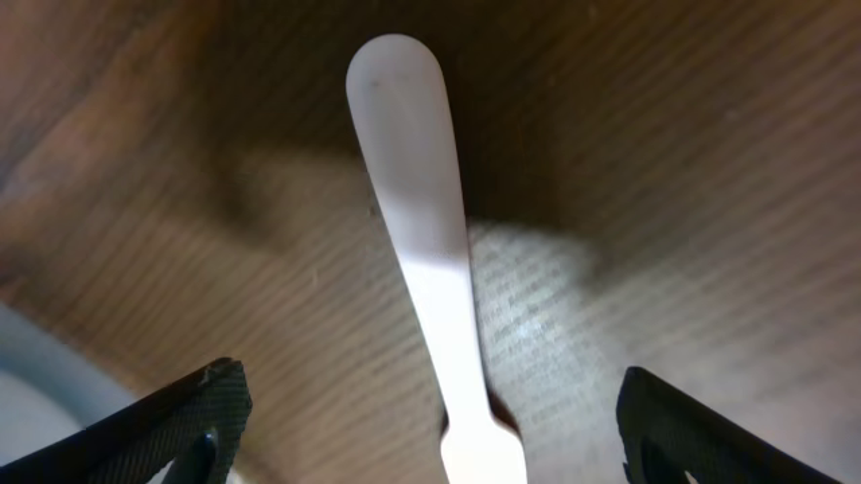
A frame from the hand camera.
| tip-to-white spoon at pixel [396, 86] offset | 0.7 centimeters to the left, 6.2 centimeters up, 3.2 centimeters forward |
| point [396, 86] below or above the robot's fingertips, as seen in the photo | above |
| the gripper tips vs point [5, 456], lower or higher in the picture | higher |
